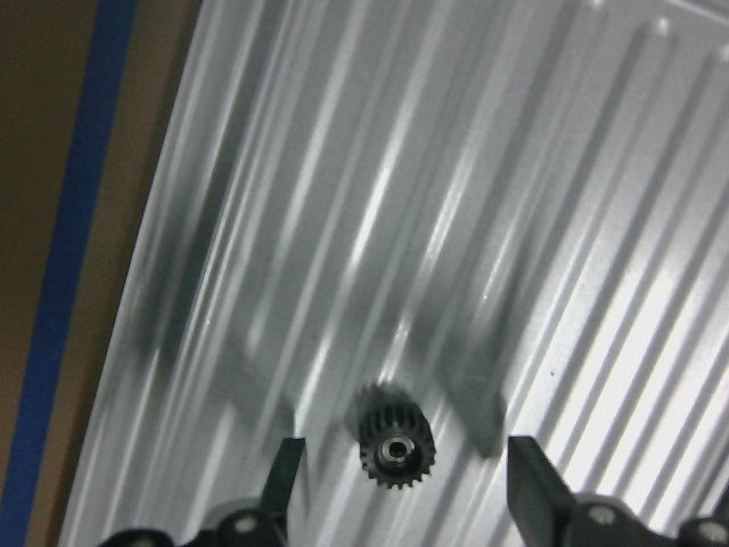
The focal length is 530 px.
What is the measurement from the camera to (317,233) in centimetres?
14.6

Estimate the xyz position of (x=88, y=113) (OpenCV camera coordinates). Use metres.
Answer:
(-0.075, -0.044, 0.142)

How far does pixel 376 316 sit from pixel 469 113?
0.06m

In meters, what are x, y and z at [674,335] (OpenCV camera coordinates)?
(0.090, 0.018, 0.154)

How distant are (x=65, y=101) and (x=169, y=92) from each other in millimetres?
28

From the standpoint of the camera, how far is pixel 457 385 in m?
0.16

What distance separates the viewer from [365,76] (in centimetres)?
13.9

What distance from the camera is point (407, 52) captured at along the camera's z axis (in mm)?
138

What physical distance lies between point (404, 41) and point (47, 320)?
127mm

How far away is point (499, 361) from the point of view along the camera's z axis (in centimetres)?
15.4

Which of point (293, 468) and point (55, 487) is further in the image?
point (55, 487)

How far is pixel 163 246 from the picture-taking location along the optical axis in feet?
0.48

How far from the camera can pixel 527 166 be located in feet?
0.47

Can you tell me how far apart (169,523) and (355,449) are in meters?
0.06

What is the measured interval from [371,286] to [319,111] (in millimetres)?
50

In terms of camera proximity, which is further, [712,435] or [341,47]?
[712,435]

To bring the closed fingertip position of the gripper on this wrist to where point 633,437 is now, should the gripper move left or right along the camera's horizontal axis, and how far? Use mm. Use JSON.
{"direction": "right", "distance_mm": 69}

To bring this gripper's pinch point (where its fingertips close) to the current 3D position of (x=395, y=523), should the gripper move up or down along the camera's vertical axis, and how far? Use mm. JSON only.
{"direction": "down", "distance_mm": 19}

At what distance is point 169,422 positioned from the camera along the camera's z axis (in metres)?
0.15

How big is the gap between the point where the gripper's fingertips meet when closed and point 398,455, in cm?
1.2

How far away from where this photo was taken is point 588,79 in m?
0.14

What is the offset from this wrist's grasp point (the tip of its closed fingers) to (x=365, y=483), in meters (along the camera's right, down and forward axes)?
(-0.012, 0.006, 0.001)

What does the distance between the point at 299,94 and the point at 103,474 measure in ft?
0.41

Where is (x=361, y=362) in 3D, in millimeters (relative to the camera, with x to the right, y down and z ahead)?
(-1, 25, 154)

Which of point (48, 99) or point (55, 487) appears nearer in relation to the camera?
point (48, 99)
